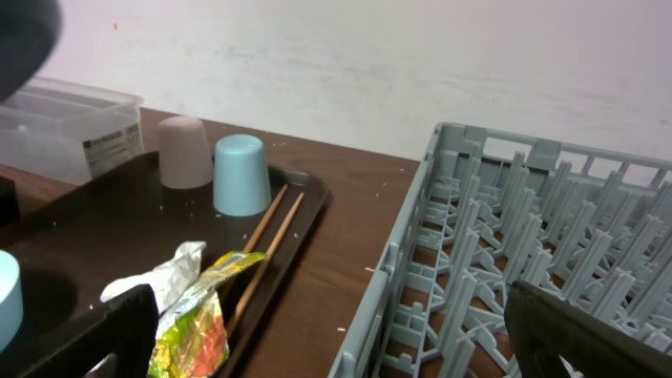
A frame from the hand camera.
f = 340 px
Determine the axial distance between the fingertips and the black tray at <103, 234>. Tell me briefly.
Approx. 24.5 cm.

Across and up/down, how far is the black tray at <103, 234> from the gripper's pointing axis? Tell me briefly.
Move 25.6 cm to the left and 13.2 cm down.

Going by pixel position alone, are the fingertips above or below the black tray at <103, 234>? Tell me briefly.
In the image, the fingertips are below the black tray at <103, 234>.

